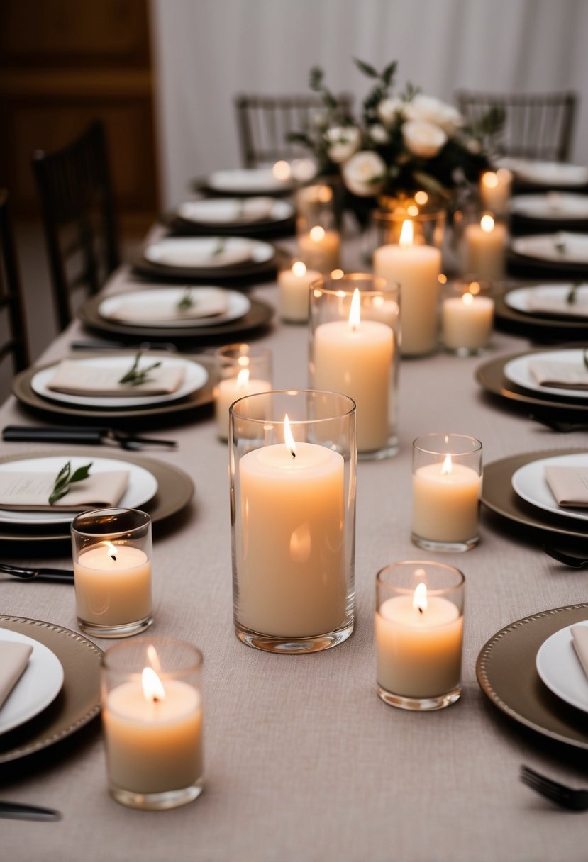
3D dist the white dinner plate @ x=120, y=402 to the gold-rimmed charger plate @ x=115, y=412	0.02 m
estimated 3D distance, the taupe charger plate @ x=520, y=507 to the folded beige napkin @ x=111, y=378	0.71 m
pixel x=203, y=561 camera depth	1.90 m
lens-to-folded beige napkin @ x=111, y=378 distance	2.38 m
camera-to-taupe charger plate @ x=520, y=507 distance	1.96 m
